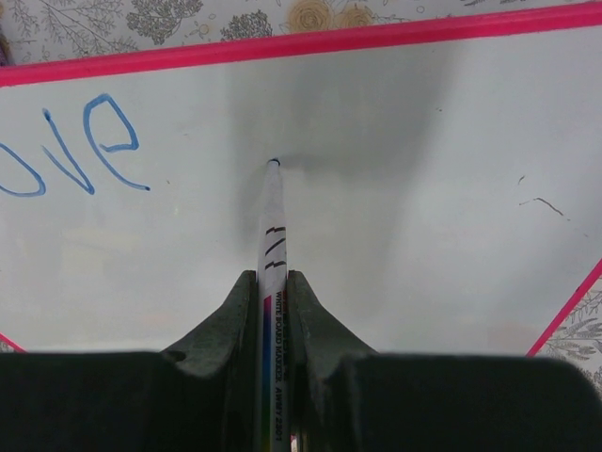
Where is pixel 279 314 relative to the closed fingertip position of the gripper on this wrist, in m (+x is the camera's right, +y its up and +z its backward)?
(0.004, -0.005, 0.035)

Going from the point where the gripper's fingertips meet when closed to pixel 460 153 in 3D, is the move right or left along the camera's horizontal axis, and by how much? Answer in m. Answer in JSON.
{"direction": "right", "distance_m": 0.074}

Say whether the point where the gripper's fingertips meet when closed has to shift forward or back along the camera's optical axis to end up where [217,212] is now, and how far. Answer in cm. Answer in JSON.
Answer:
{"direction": "forward", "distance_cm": 4.8}

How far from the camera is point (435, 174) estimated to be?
0.175m

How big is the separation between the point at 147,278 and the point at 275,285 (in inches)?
5.89

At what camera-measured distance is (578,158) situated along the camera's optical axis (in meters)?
0.167

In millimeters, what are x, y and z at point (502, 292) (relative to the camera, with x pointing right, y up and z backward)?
(116, -38, -240)

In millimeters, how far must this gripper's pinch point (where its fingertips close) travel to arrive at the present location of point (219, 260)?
86

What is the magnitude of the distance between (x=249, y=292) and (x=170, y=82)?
83mm

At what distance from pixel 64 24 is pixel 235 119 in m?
0.348

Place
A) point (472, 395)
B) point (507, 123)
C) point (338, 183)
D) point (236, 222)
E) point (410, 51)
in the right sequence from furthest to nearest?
point (236, 222)
point (338, 183)
point (507, 123)
point (410, 51)
point (472, 395)

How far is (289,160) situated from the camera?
0.171m

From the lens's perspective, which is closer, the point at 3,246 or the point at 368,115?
the point at 368,115

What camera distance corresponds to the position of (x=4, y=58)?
0.382m

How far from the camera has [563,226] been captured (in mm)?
198

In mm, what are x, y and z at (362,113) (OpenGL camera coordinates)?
(23, 42, -154)

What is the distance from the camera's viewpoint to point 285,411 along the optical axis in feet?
0.300

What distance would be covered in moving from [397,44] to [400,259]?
0.382ft

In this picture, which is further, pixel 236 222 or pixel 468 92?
pixel 236 222

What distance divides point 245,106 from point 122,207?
0.290 feet

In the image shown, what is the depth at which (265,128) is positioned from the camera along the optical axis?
15.9 centimetres

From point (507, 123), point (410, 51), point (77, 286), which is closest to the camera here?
point (410, 51)

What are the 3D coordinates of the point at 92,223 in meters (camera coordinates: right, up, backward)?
(-0.110, 0.001, -0.206)

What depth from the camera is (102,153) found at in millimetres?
170

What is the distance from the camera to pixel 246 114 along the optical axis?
15.4cm

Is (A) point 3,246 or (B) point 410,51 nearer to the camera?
(B) point 410,51

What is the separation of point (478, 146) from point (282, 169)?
0.078 metres
